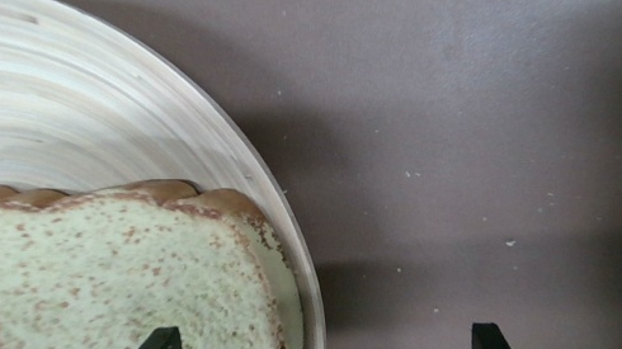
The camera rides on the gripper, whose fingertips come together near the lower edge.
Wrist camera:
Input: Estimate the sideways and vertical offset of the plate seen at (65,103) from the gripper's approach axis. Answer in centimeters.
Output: Left: 11.3 cm; up: 7.6 cm
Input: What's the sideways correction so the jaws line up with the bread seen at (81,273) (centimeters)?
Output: Left: 10.3 cm
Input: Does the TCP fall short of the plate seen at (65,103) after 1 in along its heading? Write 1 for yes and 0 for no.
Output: 1
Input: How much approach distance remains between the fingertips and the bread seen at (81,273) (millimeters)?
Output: 38 mm
